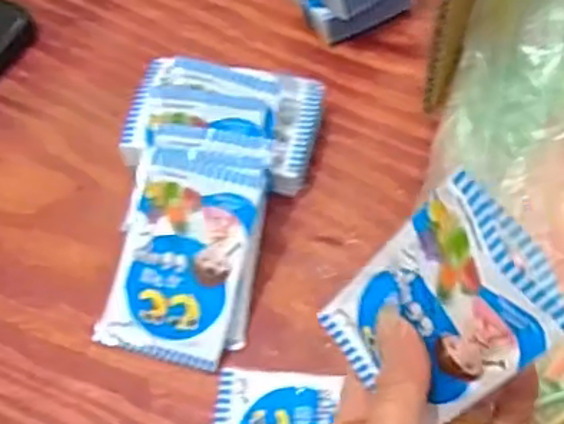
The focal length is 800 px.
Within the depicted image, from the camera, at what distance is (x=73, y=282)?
18.22 inches

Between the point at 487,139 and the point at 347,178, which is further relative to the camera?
the point at 347,178

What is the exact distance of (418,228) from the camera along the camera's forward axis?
277mm

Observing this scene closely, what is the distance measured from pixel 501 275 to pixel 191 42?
0.352 meters

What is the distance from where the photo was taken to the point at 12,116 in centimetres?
52.6

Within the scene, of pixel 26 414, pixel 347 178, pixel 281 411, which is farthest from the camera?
pixel 347 178

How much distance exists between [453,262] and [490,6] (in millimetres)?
205

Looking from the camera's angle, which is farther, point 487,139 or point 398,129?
point 398,129

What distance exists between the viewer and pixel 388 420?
279 mm

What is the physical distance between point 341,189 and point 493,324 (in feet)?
0.742

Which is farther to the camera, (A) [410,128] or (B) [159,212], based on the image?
(A) [410,128]

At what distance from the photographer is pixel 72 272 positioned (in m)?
0.467

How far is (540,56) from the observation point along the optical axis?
41.2 centimetres

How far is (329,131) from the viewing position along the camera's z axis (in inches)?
19.91

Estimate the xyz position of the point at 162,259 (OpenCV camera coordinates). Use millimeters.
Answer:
(-61, 26, 433)

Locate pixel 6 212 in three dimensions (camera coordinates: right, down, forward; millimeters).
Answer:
(-156, 1, 493)

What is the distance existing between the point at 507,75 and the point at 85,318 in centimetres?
26.0

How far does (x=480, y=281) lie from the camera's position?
25.4cm

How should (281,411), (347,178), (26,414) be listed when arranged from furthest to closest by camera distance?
(347,178) > (26,414) > (281,411)

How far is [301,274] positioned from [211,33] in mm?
192

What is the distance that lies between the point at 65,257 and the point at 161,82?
113 mm

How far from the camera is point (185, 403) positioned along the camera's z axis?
41.3cm

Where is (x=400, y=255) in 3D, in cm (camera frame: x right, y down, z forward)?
(4.3, 1.6, 28.9)
